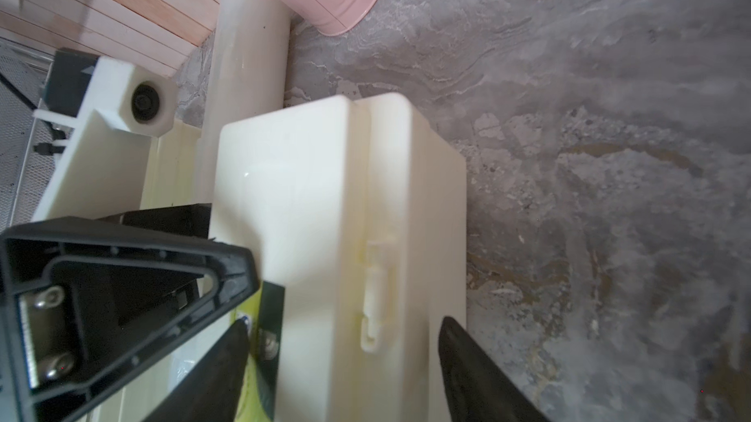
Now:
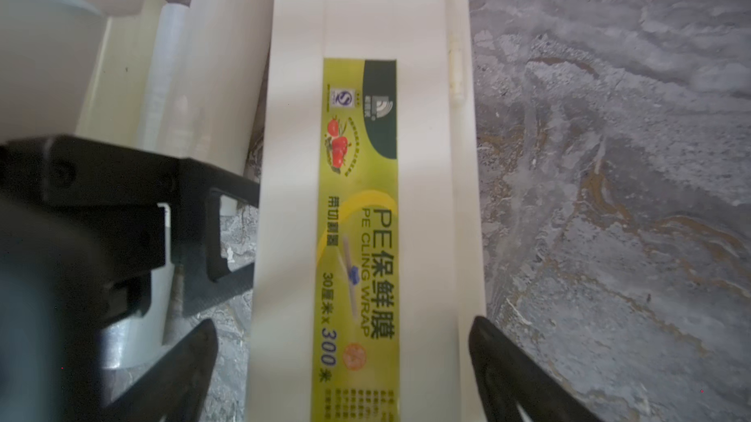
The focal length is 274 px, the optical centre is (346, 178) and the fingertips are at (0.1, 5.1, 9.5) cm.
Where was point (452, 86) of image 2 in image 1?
[355, 307]
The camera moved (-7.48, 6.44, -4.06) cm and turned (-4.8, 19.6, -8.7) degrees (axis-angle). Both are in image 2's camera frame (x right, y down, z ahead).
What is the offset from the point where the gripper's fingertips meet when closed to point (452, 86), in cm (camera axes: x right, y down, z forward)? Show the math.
Match in image 1: (355, 307)
Lens distortion: small
Corrected for the turn = (355, 307) rotated by (4.8, -19.6, 8.7) degrees = (241, 279)
Parallax in x = 241 - 452 = -211 px
Pixels from centre = 241 - 346 = -105 px
Depth = (focal length * move right - pixels from centre * move ahead) / parallax = (274 * (-7.48) - (-105) * (-4.06)) / (-211) = (-2049.52 - 426.3) / (-211) = -2475.82 / (-211) = 11.7 cm
Right of the camera ~ 4.6 cm
Down from the camera ~ -3.7 cm
Offset = (right, down, depth) - fingertips = (4.6, -3.7, 11.7) - (0.1, 5.1, 9.5) = (4.5, -8.8, 2.2) cm
Between the fingers? no
